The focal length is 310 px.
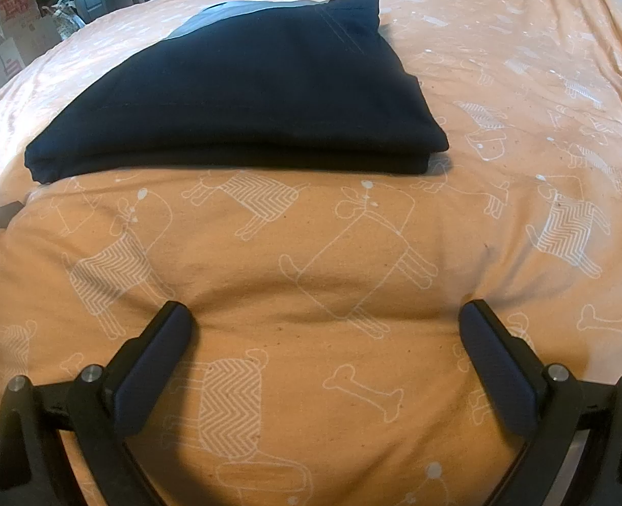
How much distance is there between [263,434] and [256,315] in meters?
0.04

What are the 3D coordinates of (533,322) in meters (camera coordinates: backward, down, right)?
(-0.106, 0.031, 0.092)

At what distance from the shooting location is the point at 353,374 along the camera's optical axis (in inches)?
4.08

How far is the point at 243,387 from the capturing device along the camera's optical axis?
10.3 cm

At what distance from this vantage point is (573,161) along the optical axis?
149 mm

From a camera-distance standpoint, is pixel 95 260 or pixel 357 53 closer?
pixel 95 260

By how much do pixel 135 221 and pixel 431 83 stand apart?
9.02 inches

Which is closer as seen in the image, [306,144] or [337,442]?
[337,442]

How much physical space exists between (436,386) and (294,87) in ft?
0.55

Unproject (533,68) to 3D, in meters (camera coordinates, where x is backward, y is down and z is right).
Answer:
(-0.223, -0.186, 0.230)

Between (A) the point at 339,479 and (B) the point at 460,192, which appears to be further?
(B) the point at 460,192

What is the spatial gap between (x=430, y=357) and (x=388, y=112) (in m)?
0.12

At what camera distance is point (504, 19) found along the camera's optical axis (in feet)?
0.99

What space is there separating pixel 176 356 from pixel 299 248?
0.07 meters

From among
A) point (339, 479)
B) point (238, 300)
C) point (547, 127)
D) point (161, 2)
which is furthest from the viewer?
point (161, 2)

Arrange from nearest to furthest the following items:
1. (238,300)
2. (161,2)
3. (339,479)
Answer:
(339,479) < (238,300) < (161,2)

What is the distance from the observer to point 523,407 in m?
0.06

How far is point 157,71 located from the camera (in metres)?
0.19

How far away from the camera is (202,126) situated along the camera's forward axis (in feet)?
0.51

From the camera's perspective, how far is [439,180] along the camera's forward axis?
0.482 feet

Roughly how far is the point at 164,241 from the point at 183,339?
0.05m

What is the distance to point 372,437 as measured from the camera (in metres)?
0.09

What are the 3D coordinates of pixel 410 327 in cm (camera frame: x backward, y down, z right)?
(-11.2, 2.8, 3.7)
